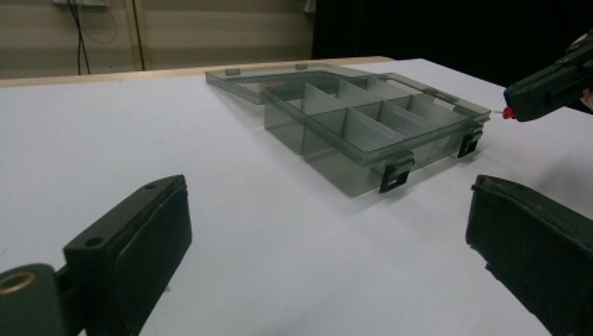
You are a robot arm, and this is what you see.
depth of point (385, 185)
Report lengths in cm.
Roughly 22.7 cm from the viewpoint.
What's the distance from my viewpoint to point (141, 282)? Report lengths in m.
0.069 m, roughly.
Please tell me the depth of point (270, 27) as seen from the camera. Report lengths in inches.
Approximately 65.8 in.
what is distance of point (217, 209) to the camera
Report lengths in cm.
Roughly 20.2 cm from the viewpoint.
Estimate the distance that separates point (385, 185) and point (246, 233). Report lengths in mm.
108 mm or so.
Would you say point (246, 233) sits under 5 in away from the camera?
No
